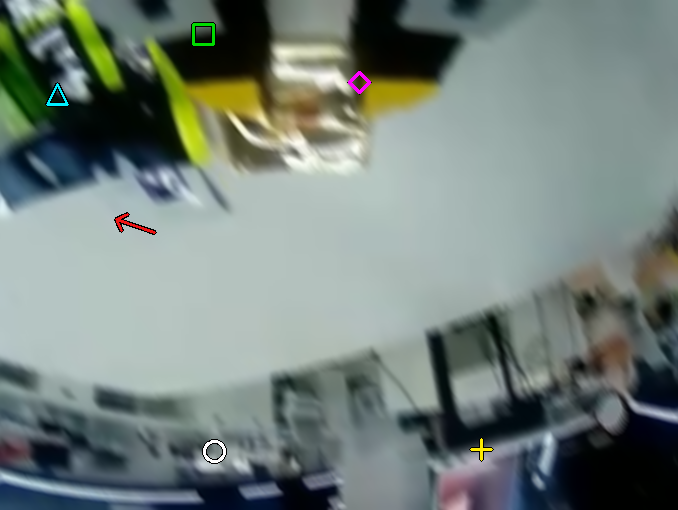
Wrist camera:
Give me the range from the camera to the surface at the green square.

roughly 2.5 inches

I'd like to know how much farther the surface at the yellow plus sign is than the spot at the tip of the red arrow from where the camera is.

roughly 8.4 inches

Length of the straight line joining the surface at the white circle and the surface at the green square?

roughly 208.8 inches

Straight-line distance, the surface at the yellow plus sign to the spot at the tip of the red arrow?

roughly 19.6 inches

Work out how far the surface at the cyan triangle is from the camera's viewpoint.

roughly 3.5 inches

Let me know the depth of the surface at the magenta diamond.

roughly 3.8 inches

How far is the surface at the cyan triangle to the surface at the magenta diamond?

roughly 4.7 inches

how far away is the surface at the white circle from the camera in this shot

roughly 161.7 inches

